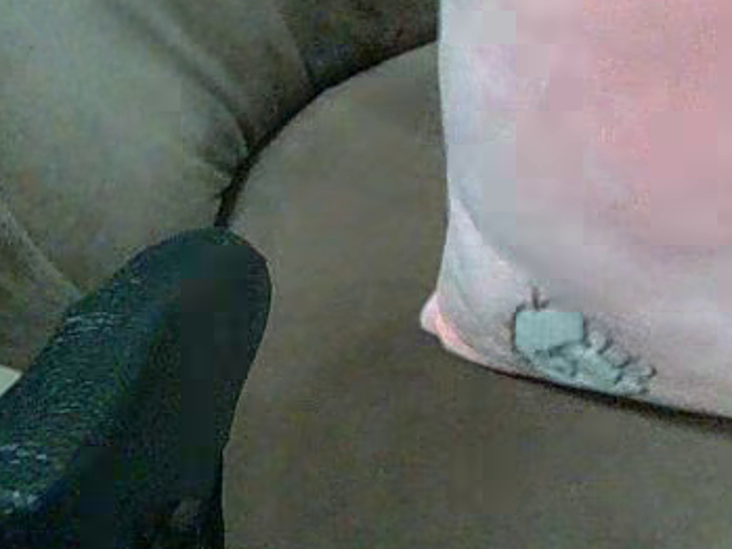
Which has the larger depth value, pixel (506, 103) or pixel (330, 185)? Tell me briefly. Pixel (330, 185).
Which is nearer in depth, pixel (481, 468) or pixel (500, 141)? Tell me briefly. Pixel (500, 141), I think.
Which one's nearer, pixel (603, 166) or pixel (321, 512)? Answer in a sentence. The nearer one is pixel (603, 166).
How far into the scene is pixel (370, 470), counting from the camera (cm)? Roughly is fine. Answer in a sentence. It's roughly 48 centimeters from the lens.
